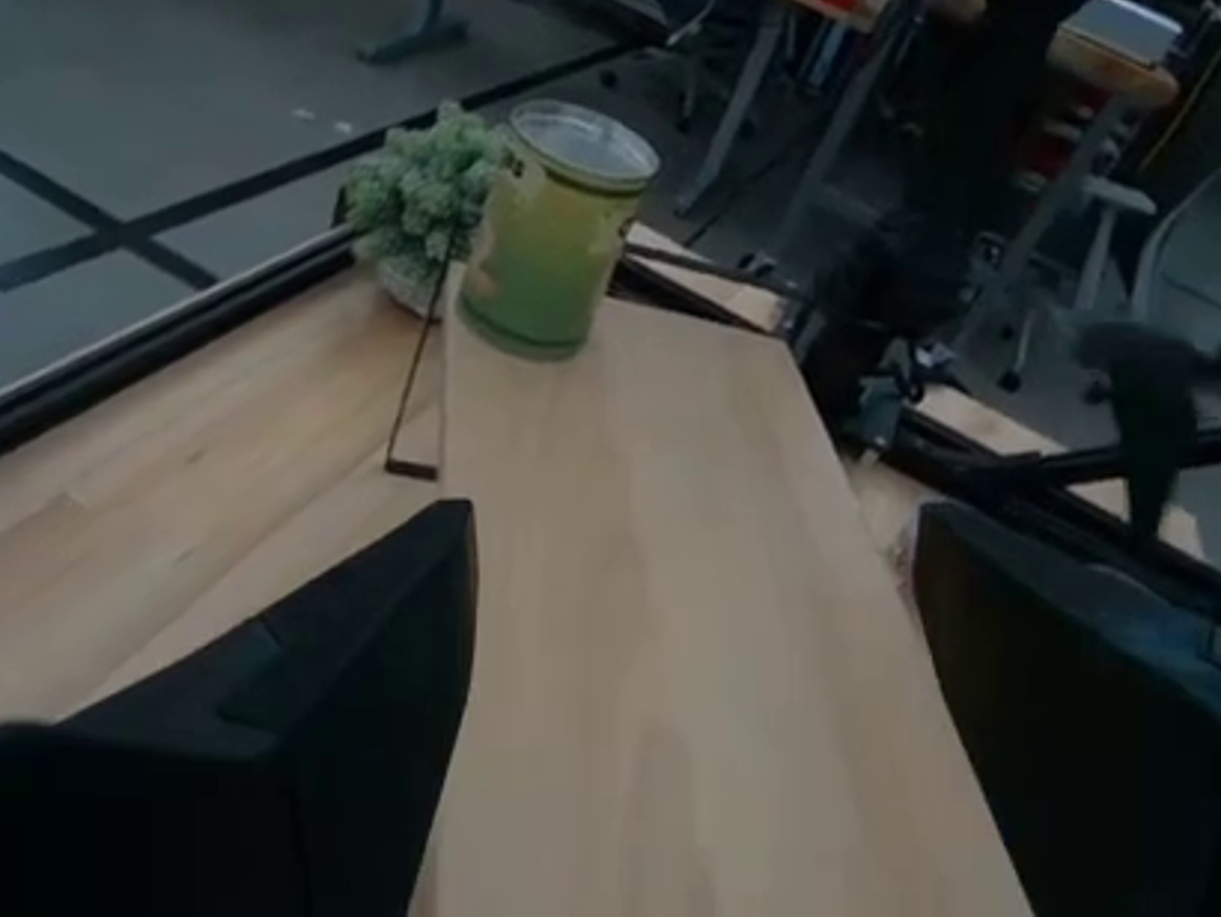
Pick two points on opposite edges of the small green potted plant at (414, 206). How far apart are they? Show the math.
Physical size ≈ 12.6 cm
Edge pixels: (372, 262), (481, 120)
Apparent size = √((481 − 372)² + (262 − 120)²) = 179 px
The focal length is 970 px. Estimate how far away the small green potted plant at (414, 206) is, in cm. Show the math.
Distance from the camera = focal length × physical size / apparent size = 970 × 12.6 / 179 = 68.3 cm
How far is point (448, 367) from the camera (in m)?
0.429
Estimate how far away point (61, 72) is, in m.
2.705
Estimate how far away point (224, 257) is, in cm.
227.6
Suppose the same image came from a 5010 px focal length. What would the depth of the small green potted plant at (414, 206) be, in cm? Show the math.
Distance from the camera = focal length × physical size / apparent size = 5010 × 12.6 / 179 = 352.7 cm
